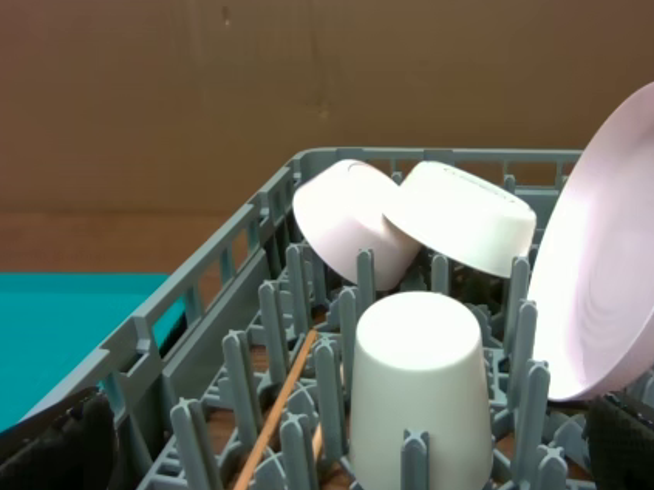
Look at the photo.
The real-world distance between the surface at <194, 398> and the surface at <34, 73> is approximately 52.8 cm.
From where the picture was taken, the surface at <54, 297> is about 50.3 cm away.
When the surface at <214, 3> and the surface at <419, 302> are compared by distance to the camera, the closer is the surface at <419, 302>.
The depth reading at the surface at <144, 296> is 48.9 cm.
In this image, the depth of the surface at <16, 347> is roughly 43.7 cm.
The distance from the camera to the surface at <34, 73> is 64.2 cm.
